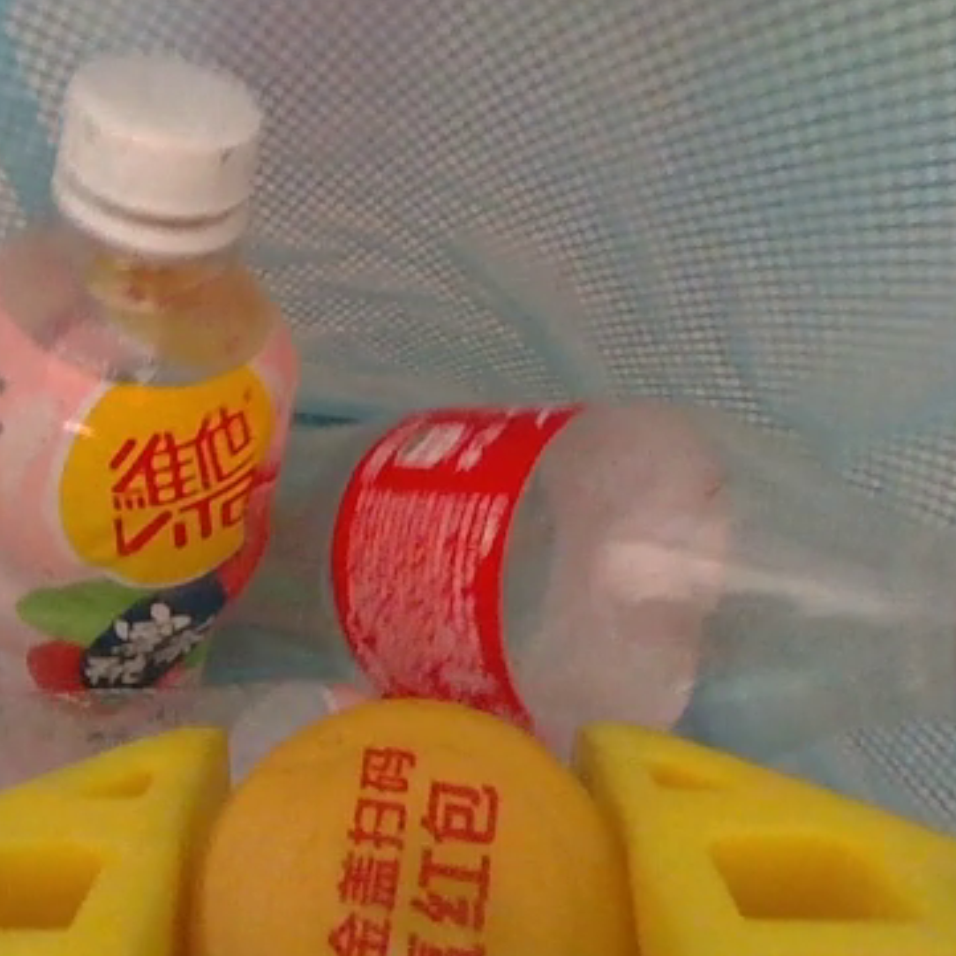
If the image were rotated by 180 degrees, would the red-label bottle at (610, 586) lie to the left or right of the pink-label bottle at (112, 470)? left
For the pink-label bottle at (112, 470) and the orange bottle at (411, 877) to be equally far from the camera by moving only the pink-label bottle at (112, 470), should the pink-label bottle at (112, 470) go away from the camera or toward the camera? toward the camera
With y measured upward from the image's bottom edge, which of the orange bottle at (411, 877) or the pink-label bottle at (112, 470) comes first when sorting by y ascending? the orange bottle
If the orange bottle at (411, 877) stays put and the red-label bottle at (610, 586) is nudged sideways toward it, is the red-label bottle at (610, 586) nudged right or left? left
If the orange bottle at (411, 877) were pushed sideways until it fit snugly against the pink-label bottle at (112, 470), which way would it travel in the photo, left or right? left
With depth measured from the camera, does `depth(the orange bottle at (411, 877)) < depth(the red-label bottle at (610, 586))` hold? yes
